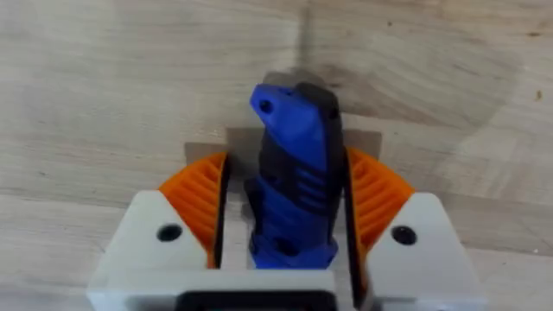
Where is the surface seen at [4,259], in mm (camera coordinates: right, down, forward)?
(-212, 84, 243)

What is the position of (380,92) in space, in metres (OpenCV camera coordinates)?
(0.056, -0.032, 0.176)

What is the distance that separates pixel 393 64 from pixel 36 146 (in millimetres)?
219

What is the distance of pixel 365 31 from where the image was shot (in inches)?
6.41

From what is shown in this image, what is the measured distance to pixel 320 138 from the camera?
0.579 feet

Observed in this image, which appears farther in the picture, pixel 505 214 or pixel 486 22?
pixel 505 214

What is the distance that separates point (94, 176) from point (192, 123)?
79 millimetres

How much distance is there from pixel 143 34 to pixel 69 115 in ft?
0.23

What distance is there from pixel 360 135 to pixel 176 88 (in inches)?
4.33

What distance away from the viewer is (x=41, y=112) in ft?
0.61

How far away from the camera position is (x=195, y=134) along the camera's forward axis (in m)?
0.19

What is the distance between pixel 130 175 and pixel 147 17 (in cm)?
10.0

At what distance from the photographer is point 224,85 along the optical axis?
17.7cm

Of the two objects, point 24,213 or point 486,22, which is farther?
point 24,213

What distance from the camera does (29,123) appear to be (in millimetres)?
190

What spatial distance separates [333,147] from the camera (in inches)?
7.12

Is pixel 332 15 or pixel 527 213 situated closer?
pixel 332 15

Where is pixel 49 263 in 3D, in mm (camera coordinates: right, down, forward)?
(-180, 87, 246)

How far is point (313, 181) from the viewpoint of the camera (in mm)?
180

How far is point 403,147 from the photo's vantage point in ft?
0.63

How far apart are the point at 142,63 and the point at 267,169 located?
0.09 meters
